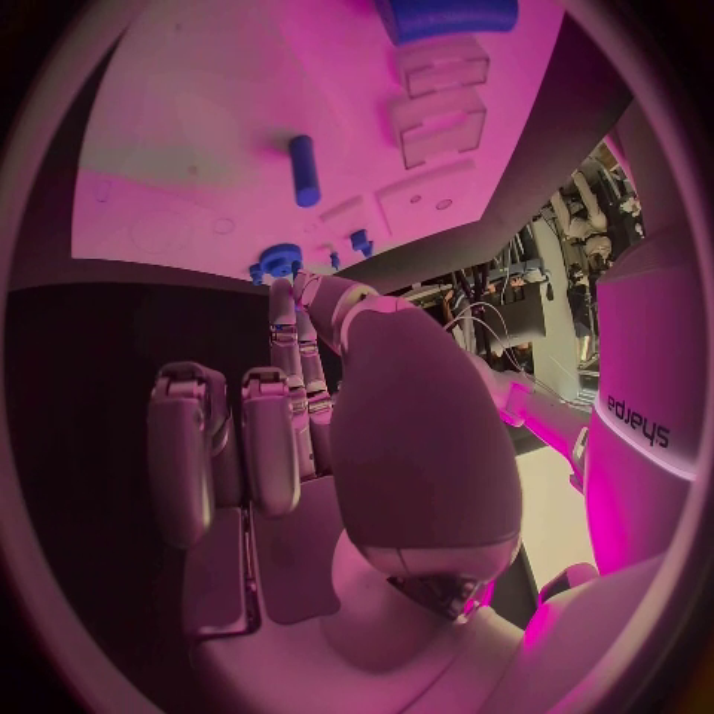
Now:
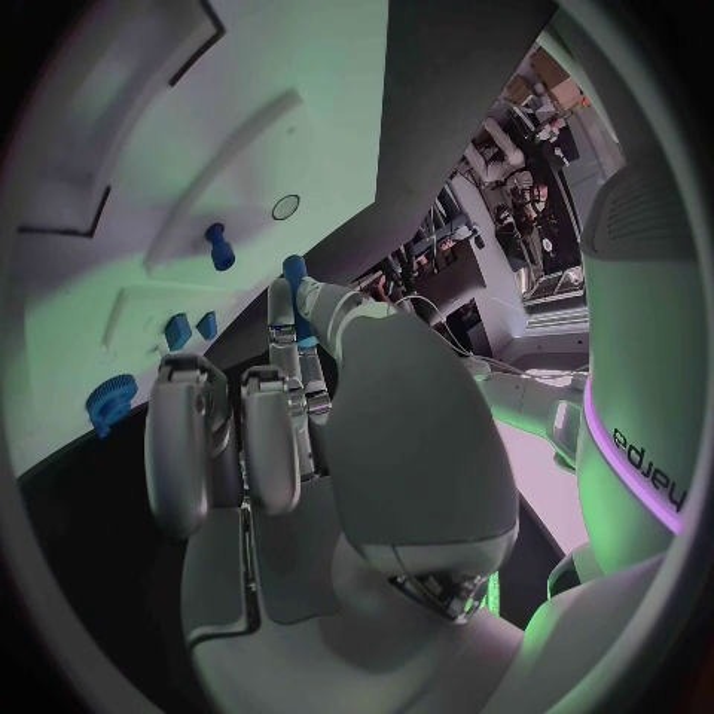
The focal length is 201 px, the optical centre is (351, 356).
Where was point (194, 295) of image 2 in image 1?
[377, 224]
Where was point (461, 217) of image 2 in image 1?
[536, 261]
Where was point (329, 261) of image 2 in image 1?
[434, 249]
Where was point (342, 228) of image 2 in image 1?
[454, 229]
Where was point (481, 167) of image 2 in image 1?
[564, 219]
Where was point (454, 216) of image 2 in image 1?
[530, 257]
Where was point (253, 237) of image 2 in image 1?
[422, 210]
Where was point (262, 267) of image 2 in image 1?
[409, 230]
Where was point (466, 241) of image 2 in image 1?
[536, 285]
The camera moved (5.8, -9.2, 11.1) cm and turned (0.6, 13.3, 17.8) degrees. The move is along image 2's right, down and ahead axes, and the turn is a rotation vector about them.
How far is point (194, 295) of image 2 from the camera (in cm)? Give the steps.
Same point in image 1: (377, 224)
Lens distortion: too large to triangulate
Depth by eye ~ 12.4 cm
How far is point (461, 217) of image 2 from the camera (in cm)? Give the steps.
Same point in image 1: (536, 261)
Lens distortion: too large to triangulate
Depth by eye ~ 113.4 cm
